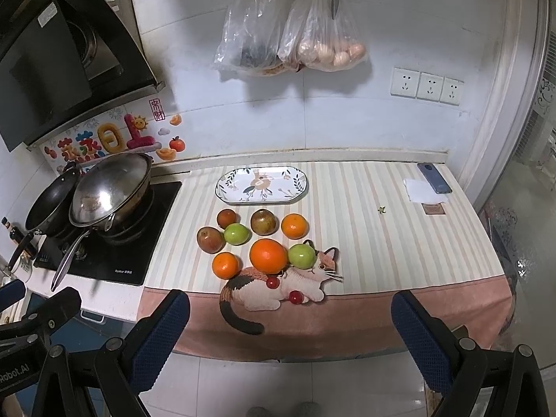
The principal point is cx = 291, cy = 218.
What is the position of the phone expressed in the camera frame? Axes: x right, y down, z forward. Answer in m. (0.509, -0.143, 0.722)
